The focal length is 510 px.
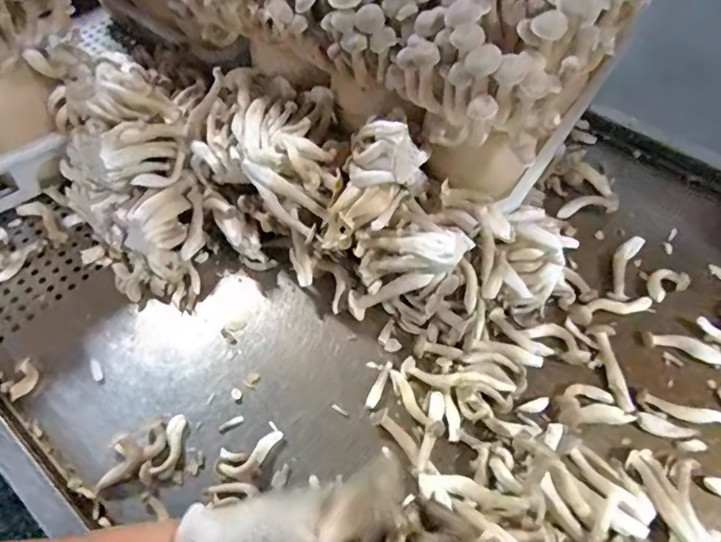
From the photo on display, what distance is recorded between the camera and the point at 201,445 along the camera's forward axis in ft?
1.823

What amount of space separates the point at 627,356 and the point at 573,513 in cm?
21.1

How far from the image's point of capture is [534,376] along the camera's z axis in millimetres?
590

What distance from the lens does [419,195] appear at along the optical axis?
626 mm

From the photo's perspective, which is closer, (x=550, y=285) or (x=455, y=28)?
(x=455, y=28)

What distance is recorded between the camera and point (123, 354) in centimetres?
62.4

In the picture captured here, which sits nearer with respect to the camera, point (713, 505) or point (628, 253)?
point (713, 505)

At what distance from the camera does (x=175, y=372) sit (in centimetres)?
60.8

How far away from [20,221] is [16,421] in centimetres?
30.9

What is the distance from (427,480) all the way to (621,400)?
244 mm

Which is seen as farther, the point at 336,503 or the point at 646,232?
the point at 646,232

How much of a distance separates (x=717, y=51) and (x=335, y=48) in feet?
2.019

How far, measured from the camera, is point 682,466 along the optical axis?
52.6 cm

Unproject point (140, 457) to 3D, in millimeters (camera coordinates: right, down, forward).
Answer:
(-233, 198, 541)

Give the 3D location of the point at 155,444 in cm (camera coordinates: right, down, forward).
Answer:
(-22.0, 18.7, 55.0)

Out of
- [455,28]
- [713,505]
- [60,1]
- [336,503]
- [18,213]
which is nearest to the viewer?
[336,503]

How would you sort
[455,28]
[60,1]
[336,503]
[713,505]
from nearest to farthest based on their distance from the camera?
1. [336,503]
2. [455,28]
3. [713,505]
4. [60,1]

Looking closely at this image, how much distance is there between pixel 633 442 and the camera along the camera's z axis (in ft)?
1.827

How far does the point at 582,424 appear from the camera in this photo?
0.553 m

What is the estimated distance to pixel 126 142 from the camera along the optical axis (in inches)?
24.68

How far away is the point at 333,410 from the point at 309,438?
0.039 meters

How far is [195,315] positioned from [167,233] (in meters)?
0.113

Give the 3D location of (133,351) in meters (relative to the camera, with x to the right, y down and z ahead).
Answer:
(-0.278, 0.098, 0.625)
